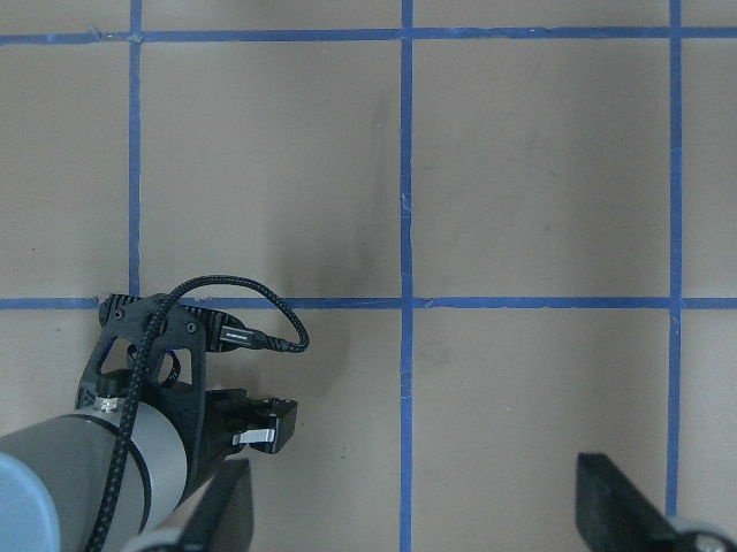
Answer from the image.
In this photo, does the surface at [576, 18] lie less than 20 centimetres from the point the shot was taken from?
No
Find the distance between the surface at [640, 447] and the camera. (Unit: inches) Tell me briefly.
The surface at [640, 447] is at a depth of 18.8 inches.
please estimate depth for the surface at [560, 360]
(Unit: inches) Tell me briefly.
In this image, the depth of the surface at [560, 360] is roughly 18.8 inches.
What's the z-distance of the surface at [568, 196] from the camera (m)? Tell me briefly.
From the lens, the surface at [568, 196] is about 0.476 metres away.
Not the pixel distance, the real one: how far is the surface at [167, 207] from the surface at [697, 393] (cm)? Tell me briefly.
The distance separating the surface at [167, 207] and the surface at [697, 393] is roughly 50.3 centimetres.
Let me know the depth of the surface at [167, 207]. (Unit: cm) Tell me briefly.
Relative to the camera, the surface at [167, 207] sits at a depth of 48.2 centimetres.
